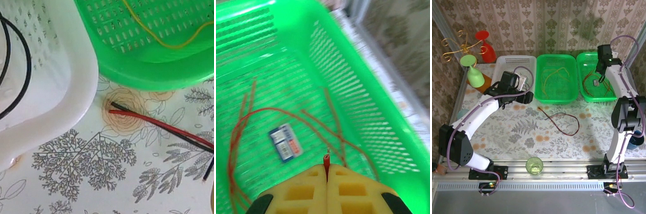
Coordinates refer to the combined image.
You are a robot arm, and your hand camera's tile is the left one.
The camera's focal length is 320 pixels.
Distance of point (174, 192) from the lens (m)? 0.285 meters.
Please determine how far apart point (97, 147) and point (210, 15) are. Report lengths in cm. 16.7 centimeters.
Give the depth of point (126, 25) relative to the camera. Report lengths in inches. 11.5 inches.
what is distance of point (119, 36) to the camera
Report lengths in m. 0.289 meters.
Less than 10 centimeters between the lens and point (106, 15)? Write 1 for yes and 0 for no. 0
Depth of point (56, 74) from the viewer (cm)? 19.7 centimeters.
